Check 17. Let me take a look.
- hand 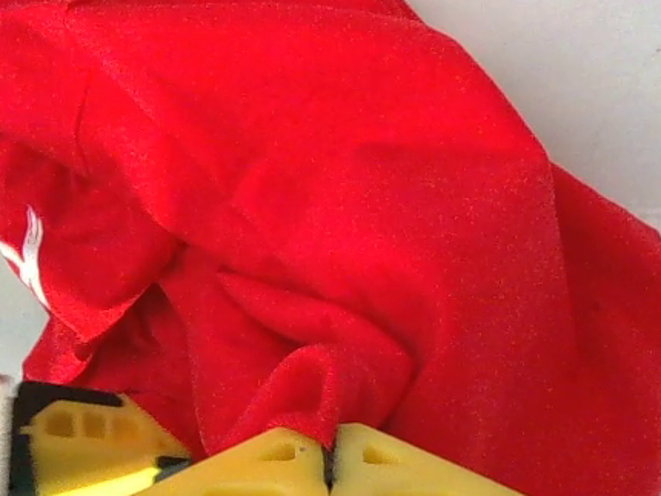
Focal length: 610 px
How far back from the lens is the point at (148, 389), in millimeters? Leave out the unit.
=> 260
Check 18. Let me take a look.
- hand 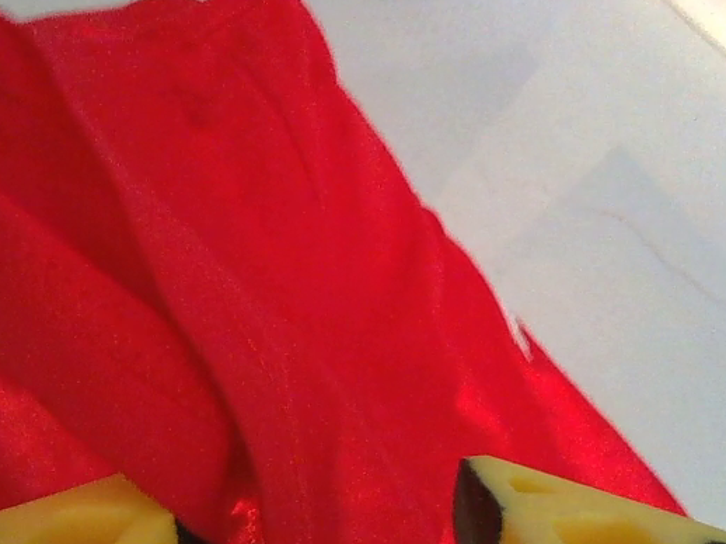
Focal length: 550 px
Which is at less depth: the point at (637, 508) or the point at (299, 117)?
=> point at (637, 508)
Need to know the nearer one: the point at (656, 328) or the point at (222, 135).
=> point at (222, 135)
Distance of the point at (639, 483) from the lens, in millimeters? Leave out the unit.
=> 219
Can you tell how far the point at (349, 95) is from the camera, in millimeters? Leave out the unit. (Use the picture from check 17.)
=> 207
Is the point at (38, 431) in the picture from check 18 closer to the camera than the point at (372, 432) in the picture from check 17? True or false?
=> false
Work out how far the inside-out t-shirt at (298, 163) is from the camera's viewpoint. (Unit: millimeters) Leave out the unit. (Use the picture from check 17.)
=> 212
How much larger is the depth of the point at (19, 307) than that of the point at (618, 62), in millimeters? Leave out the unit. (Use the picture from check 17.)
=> 171
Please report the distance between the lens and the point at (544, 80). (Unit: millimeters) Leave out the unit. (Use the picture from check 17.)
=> 245
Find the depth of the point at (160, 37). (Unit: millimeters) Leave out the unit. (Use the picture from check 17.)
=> 227
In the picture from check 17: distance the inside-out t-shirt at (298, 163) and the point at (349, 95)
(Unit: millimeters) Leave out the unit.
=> 29
